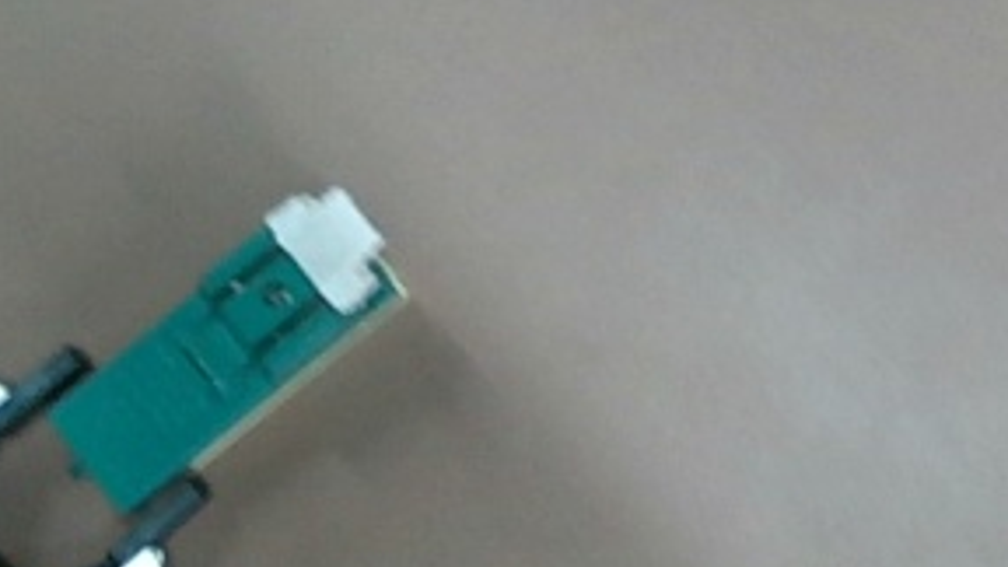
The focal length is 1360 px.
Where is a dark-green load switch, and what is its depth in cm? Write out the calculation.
Pixel: (278, 306)
Edges: (80, 473), (369, 229)
Size in the image = sqrt((369 - 80)^2 + (473 - 229)^2) = 378 px
Real size: about 13.1 cm
Depth = focal length * real size / size in the image = 1360 * 13.1 / 378 = 47.1 cm
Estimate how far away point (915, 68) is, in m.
0.496
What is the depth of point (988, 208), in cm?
49.3
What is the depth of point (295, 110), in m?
0.493
